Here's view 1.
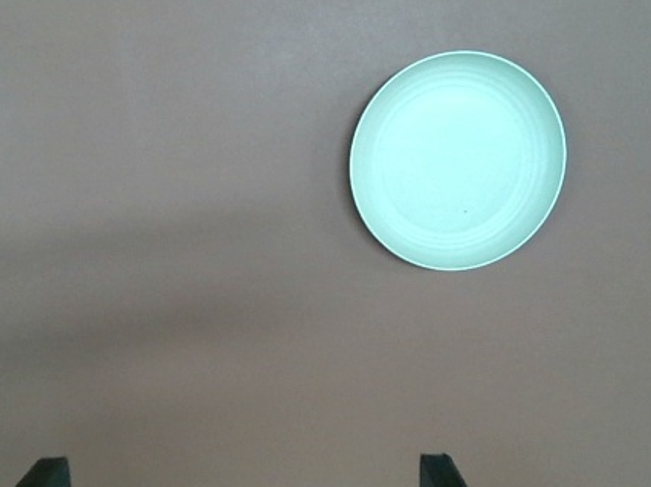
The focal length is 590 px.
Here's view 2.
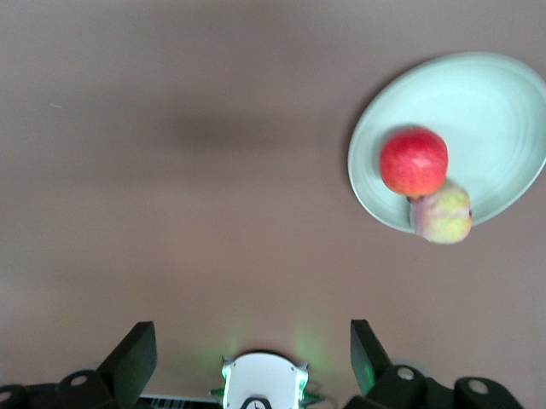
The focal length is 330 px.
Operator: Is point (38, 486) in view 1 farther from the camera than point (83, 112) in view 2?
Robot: No.
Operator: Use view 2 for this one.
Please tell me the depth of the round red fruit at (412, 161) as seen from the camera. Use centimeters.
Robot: 35.7
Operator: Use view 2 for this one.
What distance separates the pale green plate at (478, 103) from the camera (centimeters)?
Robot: 36.8
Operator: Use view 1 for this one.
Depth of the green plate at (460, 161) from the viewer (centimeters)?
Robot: 63.6
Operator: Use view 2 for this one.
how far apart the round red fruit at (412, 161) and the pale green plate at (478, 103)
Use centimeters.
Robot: 10.4
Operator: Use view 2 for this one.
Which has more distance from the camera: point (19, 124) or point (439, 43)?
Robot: point (19, 124)
